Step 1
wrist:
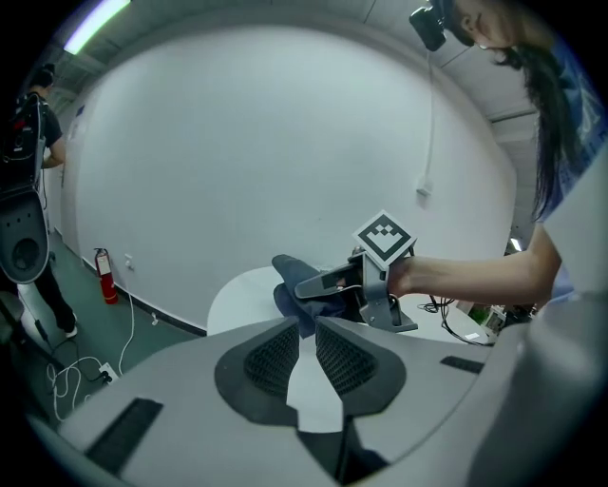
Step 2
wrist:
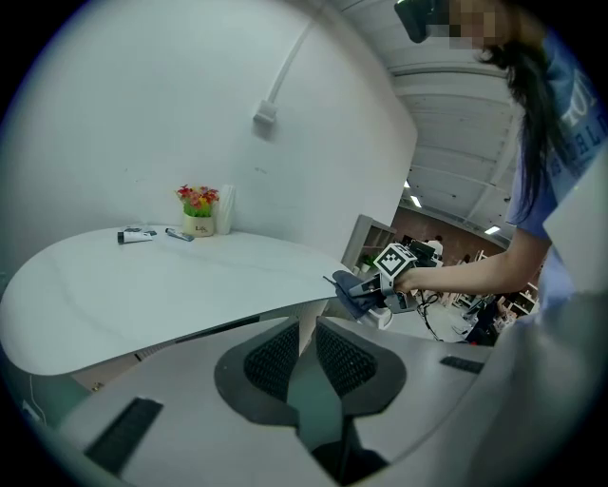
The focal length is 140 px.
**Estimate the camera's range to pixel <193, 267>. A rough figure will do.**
327 millimeters

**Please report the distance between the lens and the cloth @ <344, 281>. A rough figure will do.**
436 millimeters

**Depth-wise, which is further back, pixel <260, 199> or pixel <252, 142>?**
Pixel <260, 199>

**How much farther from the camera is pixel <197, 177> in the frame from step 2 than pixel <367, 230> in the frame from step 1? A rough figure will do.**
298 millimeters

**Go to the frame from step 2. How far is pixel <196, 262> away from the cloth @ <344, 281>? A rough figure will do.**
450 millimeters

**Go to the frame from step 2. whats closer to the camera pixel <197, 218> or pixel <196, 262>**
Pixel <196, 262>

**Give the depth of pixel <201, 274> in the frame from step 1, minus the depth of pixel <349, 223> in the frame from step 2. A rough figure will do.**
-524 millimeters

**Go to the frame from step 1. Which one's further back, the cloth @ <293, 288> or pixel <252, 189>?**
Pixel <252, 189>

